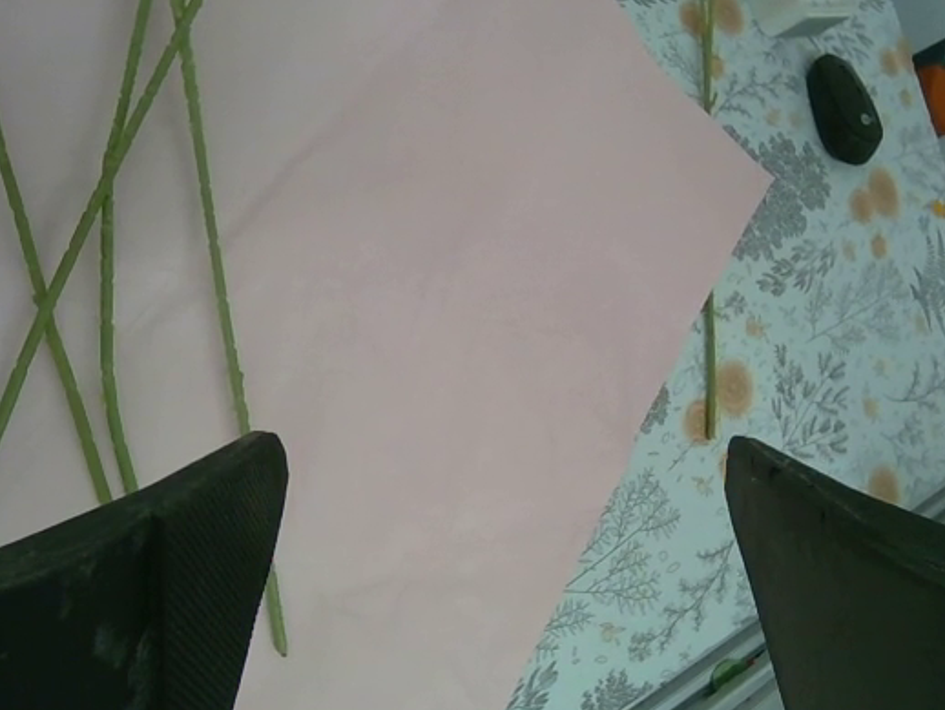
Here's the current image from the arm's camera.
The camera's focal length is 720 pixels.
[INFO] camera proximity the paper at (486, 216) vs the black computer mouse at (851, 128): paper
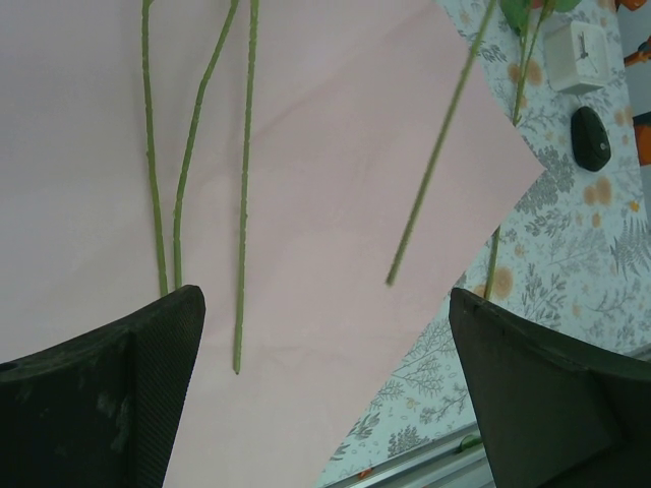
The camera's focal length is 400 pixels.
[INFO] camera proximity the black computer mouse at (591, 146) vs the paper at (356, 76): paper
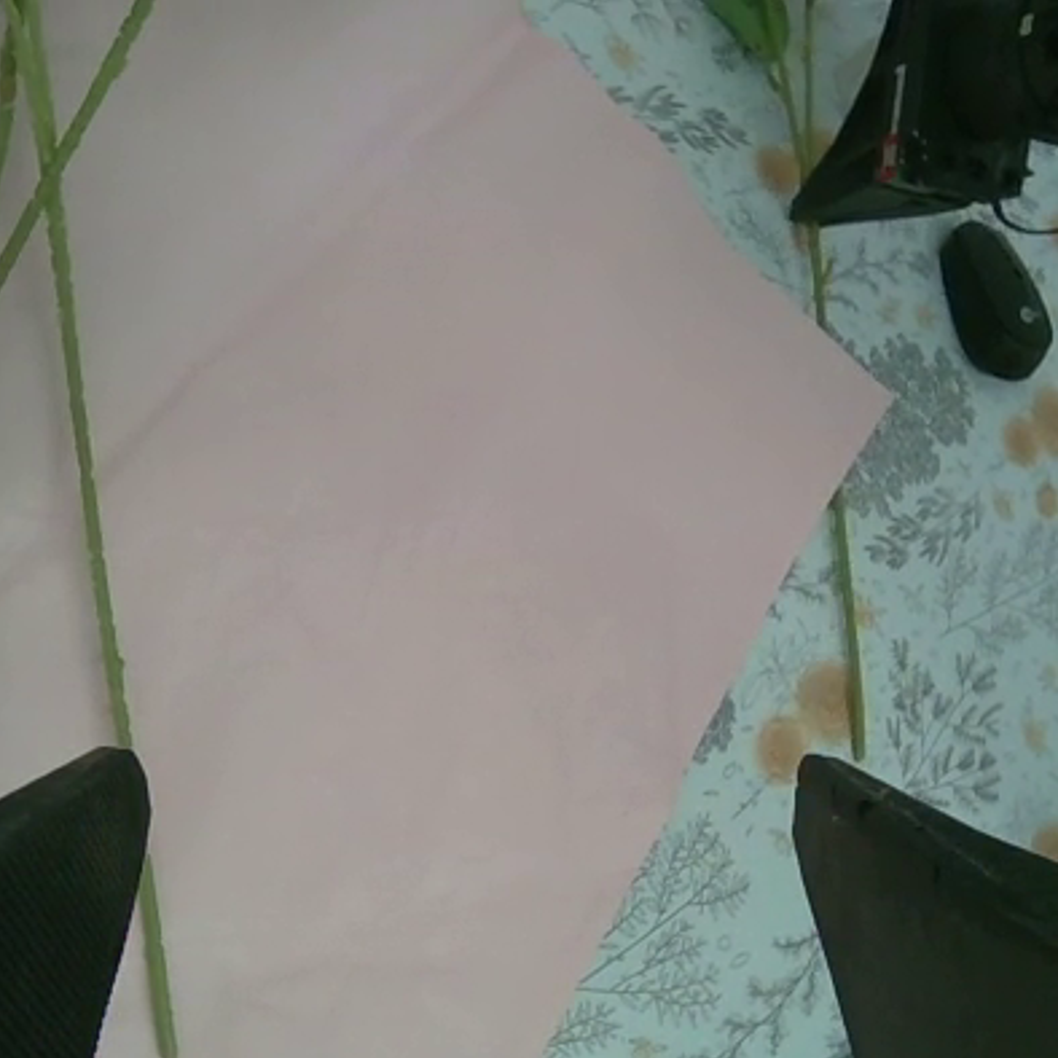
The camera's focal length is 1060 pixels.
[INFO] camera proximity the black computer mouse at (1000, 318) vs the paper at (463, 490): paper
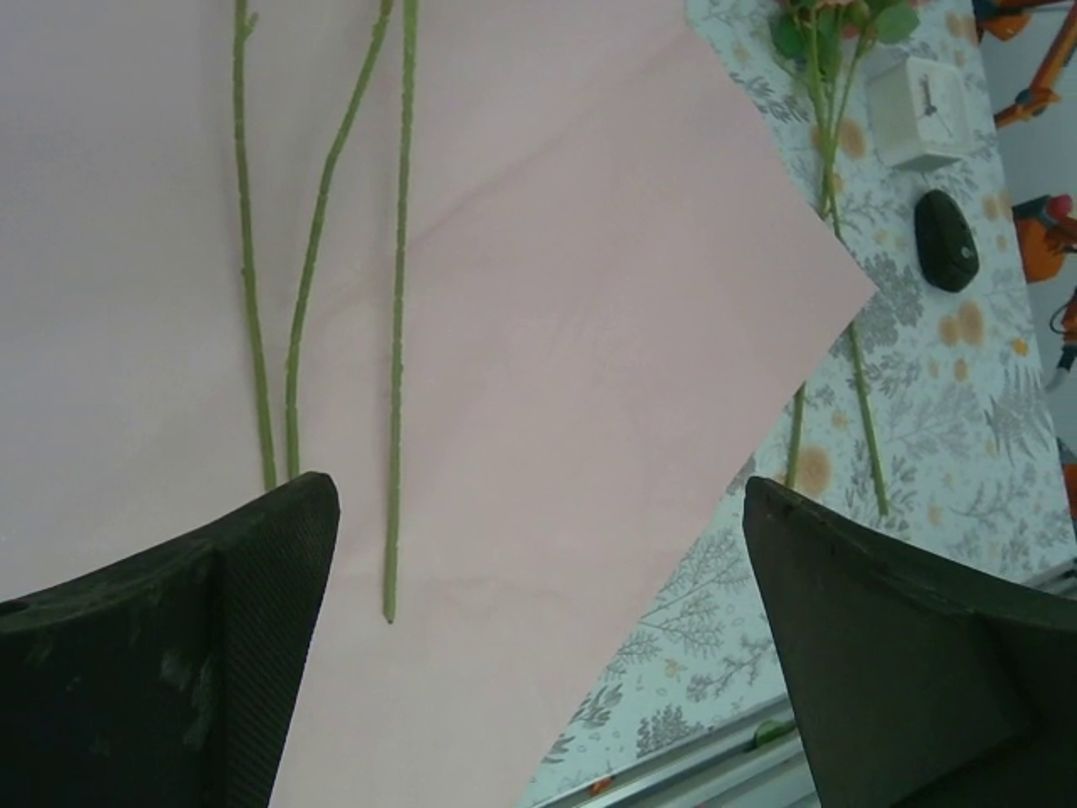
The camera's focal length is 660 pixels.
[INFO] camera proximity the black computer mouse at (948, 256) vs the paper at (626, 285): paper
